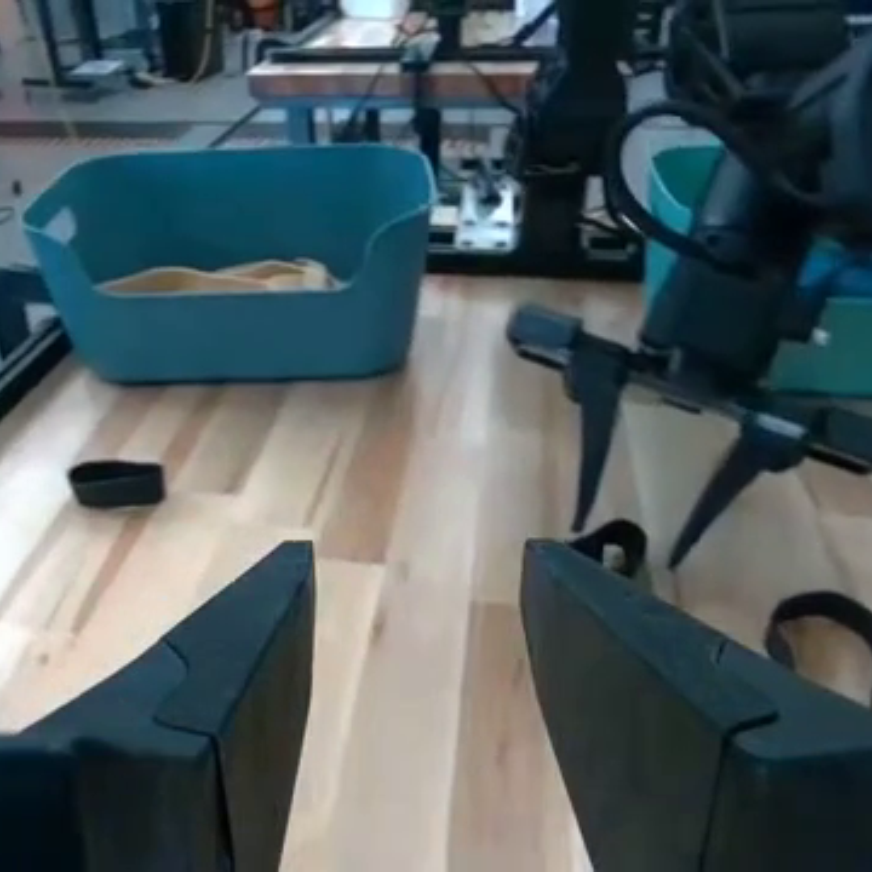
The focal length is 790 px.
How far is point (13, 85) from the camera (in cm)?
502.9
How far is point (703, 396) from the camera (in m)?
0.37
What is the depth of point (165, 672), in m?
0.07
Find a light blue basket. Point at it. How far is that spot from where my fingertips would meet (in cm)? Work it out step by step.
Where the fingertips would meet: pixel (428, 580), depth ~ 11.0 cm
Light blue basket: pixel (209, 209), depth ~ 64.5 cm
Forward = object depth - fingertip depth = 64.5 - 11.0 = 53.5 cm
Right of the fingertips ~ -13.1 cm
Down from the fingertips ~ -21.1 cm
Distance = sqrt(forward**2 + right**2 + down**2) = sqrt(53.5**2 + (-13.1)**2 + (-21.1)**2) = 59.0 cm
